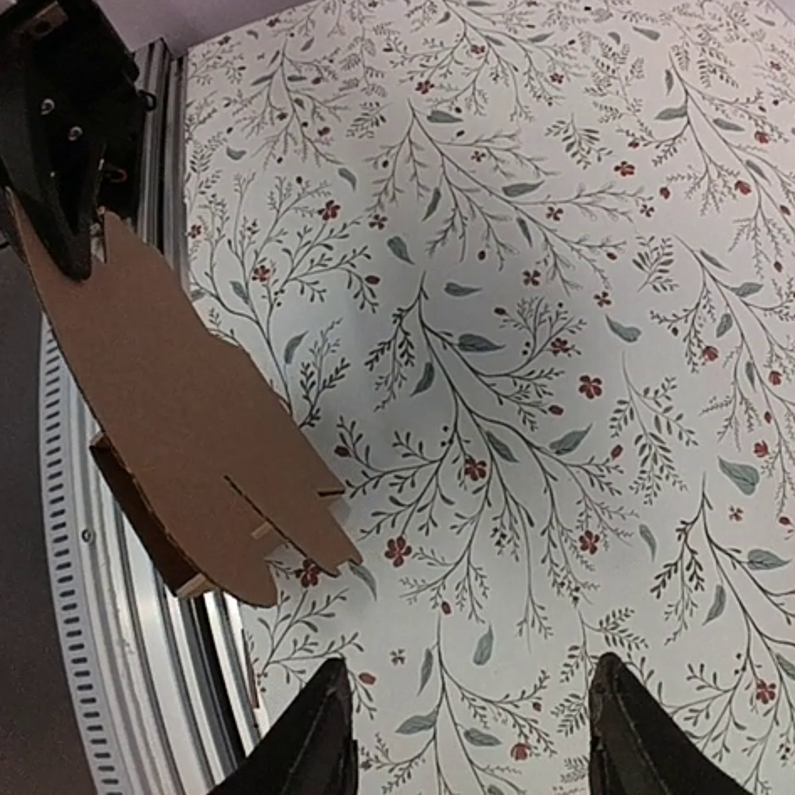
Does the distance from the fingertips to the cardboard at (204,459), in a straight line, come to more than 200 mm? (yes/no)
No
Horizontal direction for moving the flowered table cloth at (622,316) to the cardboard at (204,459)? (left/right)
Left
Is it true that advancing the gripper 200 mm would make its fingertips overshoot the flowered table cloth at (622,316)? (yes/no)
No
Which way in the image, up or down, should the robot move the cardboard at (204,459) to put it at the flowered table cloth at (622,316)?
Up
